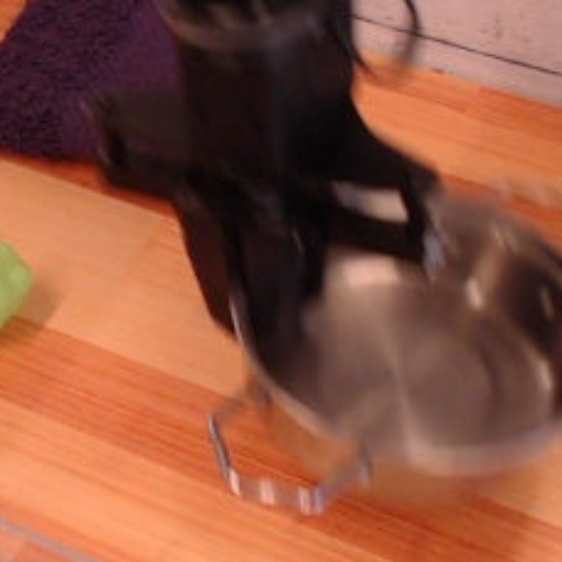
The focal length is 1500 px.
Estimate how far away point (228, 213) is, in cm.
40.7
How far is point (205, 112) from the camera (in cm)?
38.5
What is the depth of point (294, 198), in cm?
39.7
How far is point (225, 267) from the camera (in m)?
0.420
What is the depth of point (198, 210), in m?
0.406
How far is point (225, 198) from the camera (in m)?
0.408
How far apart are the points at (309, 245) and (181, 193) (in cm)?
3.8
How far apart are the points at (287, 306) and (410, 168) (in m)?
0.058
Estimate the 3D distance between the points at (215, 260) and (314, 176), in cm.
4.7
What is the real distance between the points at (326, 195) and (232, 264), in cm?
3.9
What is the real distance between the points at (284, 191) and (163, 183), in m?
0.041
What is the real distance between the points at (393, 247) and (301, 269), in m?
0.026
